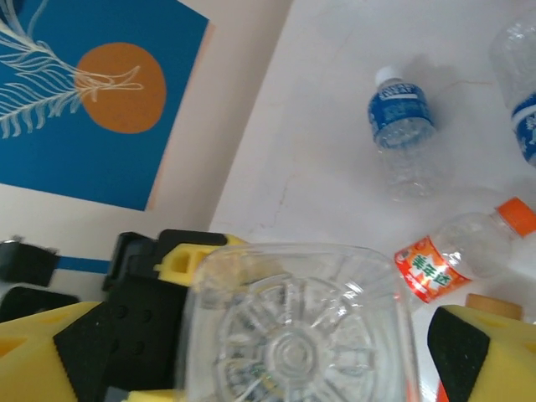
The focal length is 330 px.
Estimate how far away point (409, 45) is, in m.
0.417
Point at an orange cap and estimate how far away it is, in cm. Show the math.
Location: (514, 211)
Endpoints: (510, 225), (527, 207)
Size in the image = sqrt((527 - 510)**2 + (225 - 207)**2) = 25 px
Real size ~ 1.8 cm
Depth = focal length * real size / size in the image = 330 * 1.8 / 25 = 23.8 cm
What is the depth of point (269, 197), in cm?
57.9
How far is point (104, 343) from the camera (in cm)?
9.1
